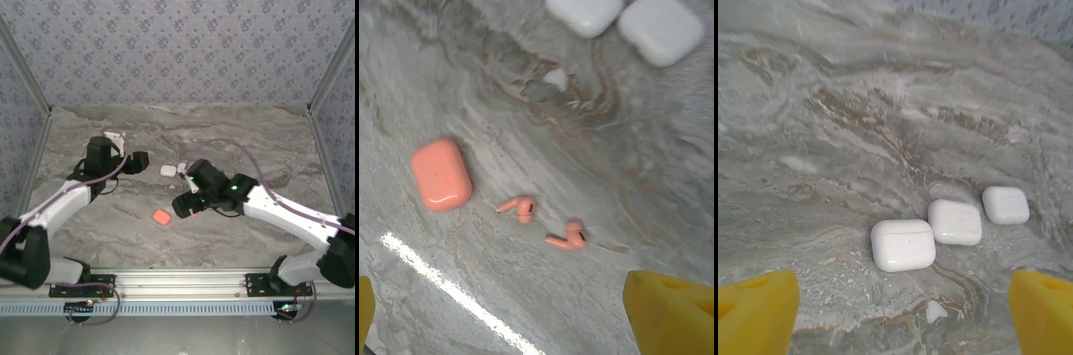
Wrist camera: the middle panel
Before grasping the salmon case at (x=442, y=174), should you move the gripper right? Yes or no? No.
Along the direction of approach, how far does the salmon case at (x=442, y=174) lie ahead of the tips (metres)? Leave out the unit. 0.147
